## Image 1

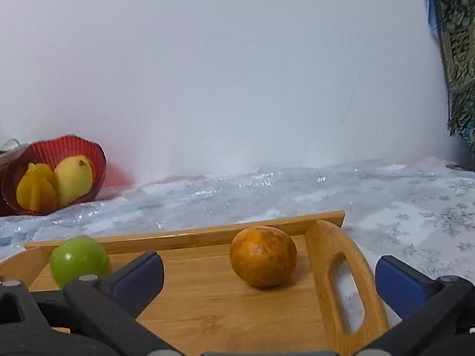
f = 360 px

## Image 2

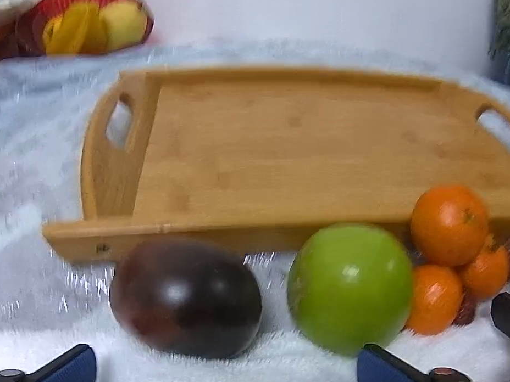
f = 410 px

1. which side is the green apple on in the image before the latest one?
left
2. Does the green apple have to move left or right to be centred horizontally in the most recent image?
left
